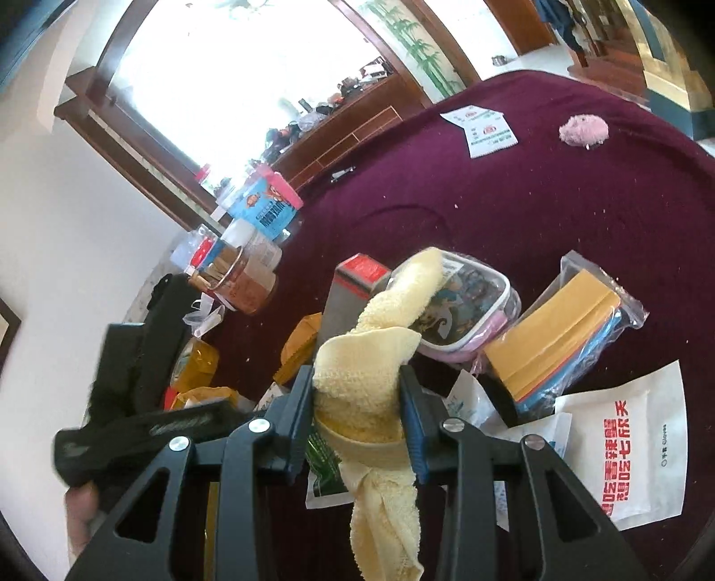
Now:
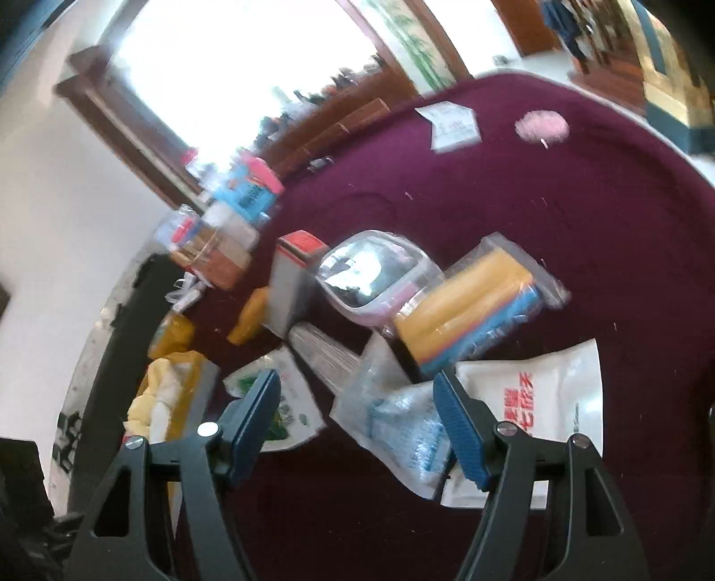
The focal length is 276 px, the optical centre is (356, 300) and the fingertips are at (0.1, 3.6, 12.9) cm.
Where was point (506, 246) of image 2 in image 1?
[589, 267]
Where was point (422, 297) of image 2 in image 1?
[509, 328]
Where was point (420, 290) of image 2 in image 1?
[507, 320]
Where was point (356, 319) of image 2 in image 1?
[438, 357]
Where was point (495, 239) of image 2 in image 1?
[575, 259]
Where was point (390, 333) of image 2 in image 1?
[481, 369]
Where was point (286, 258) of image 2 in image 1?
[346, 290]
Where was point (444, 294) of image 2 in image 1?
[537, 323]
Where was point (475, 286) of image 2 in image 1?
[569, 313]
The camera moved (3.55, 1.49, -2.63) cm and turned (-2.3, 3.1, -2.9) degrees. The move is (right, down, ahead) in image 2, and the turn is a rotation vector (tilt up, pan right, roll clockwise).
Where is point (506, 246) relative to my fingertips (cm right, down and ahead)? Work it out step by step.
Same point in image 1: (589, 267)
Lens distortion: too large to triangulate
Estimated depth: about 14.7 cm
Right of the camera: about 9.2 cm
Down from the camera: about -3.3 cm
Offset = (right, down, depth) - fingertips = (9.2, -3.3, 14.7) - (0.1, 3.6, 12.9) = (9.1, -6.9, 1.8) cm
If I closed now, would that point be between the fingertips? no
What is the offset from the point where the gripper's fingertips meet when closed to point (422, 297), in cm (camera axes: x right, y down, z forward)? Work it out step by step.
Same point in image 1: (509, 328)
Lens distortion: too large to triangulate
Estimated depth: about 15.4 cm
Right of the camera = (x - centre x) * depth / focal length = (422 - 356) * 15.4 / 276 = 3.7 cm
Down from the camera = (y - centre y) * depth / focal length = (297 - 300) * 15.4 / 276 = -0.2 cm
Offset = (right, down, depth) - fingertips = (3.7, -0.2, 15.4) - (0.1, 3.6, 12.9) = (3.6, -3.8, 2.5) cm
If I closed now, would that point be between the fingertips? no
